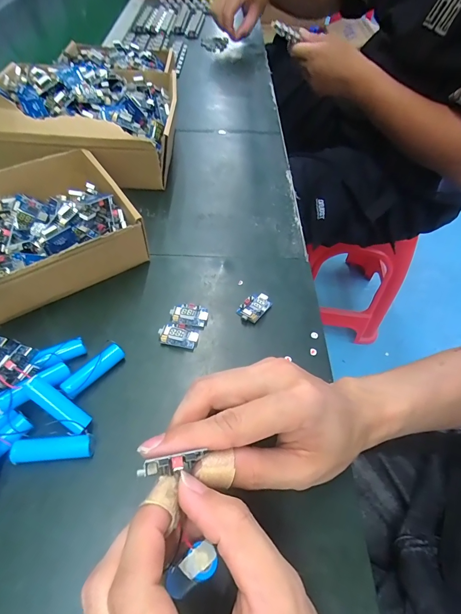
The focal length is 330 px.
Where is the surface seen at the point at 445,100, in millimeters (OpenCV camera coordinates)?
(341, -328, 524)

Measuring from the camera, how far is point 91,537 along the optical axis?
0.203 m

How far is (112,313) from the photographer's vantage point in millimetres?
301

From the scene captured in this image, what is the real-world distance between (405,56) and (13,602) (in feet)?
2.603

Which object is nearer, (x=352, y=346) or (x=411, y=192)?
(x=411, y=192)

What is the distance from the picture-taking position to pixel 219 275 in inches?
12.99

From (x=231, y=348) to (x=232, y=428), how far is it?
129mm

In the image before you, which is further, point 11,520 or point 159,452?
point 11,520

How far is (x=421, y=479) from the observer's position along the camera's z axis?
1.214 ft

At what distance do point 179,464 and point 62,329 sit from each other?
19.4cm

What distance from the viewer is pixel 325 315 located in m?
1.085

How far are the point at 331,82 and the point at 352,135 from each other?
147 millimetres

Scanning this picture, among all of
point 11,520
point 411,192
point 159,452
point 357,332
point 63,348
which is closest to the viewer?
point 159,452

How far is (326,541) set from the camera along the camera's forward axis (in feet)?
0.684

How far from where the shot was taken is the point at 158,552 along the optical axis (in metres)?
0.122

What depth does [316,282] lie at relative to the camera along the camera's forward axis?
1.297 metres

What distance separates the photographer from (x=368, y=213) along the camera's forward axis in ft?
2.141

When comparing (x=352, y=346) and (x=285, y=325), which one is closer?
(x=285, y=325)

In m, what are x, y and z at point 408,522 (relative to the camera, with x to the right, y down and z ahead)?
(0.183, 0.222, 0.341)

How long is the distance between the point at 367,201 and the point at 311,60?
0.269 metres

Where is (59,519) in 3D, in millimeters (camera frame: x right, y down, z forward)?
(-107, 133, 207)

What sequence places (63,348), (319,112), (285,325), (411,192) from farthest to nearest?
(319,112) → (411,192) → (285,325) → (63,348)

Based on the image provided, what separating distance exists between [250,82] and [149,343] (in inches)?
21.61
